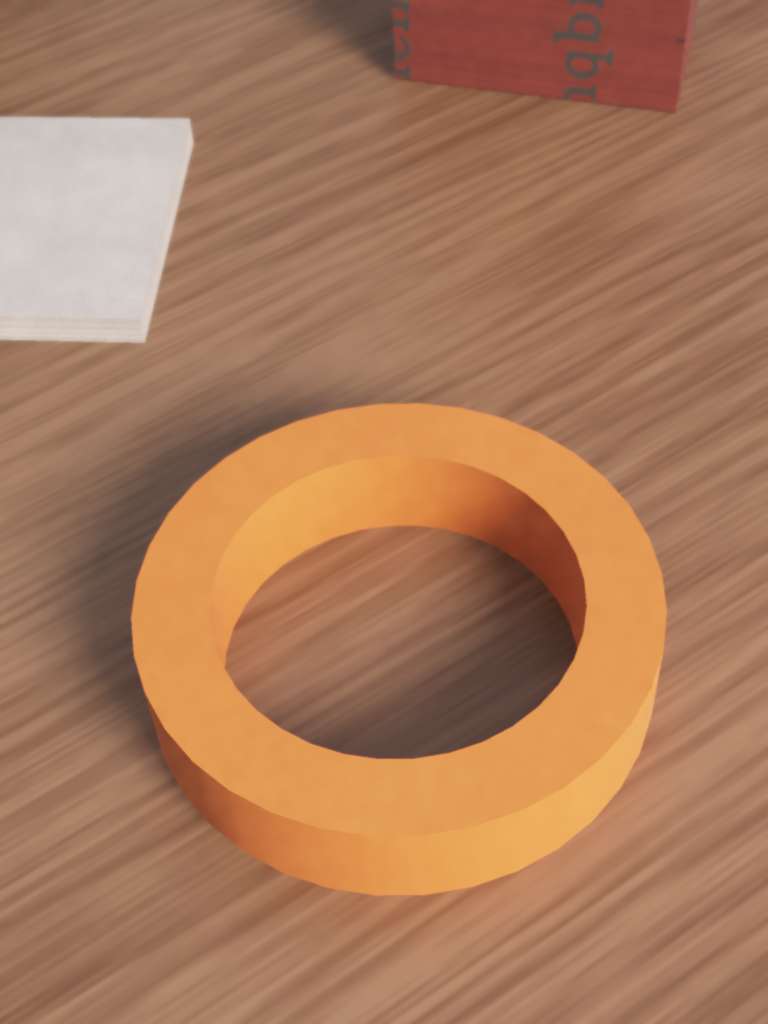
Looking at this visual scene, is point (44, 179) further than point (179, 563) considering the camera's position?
Yes

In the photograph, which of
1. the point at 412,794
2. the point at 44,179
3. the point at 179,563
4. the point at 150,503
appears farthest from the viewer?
the point at 44,179

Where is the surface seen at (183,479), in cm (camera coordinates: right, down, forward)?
(-4.8, -0.8, 35.8)

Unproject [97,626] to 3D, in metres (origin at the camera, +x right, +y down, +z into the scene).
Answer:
(-0.063, 0.025, 0.331)

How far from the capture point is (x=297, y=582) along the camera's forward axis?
337 millimetres

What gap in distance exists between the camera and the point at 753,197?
1.369 feet

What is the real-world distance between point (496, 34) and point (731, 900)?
264mm

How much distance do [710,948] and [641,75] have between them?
0.854 feet

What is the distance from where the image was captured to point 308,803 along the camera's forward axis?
27.4cm

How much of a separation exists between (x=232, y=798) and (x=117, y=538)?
0.294ft

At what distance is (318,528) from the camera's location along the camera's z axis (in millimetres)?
340

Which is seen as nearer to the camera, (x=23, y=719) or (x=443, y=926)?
(x=443, y=926)

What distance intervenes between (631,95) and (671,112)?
13 mm

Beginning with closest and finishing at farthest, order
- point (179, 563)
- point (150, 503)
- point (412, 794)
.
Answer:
point (412, 794), point (179, 563), point (150, 503)

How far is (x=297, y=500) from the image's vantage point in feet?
1.079

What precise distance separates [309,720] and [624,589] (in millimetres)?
71

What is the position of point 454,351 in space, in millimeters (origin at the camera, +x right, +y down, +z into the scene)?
(18, -41, 382)

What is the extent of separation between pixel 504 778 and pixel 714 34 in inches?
11.32

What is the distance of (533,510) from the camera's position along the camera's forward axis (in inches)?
12.64

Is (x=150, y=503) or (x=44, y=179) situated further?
(x=44, y=179)

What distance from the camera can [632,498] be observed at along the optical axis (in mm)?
349

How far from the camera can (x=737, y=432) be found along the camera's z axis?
1.185 ft

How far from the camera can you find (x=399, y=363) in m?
0.380
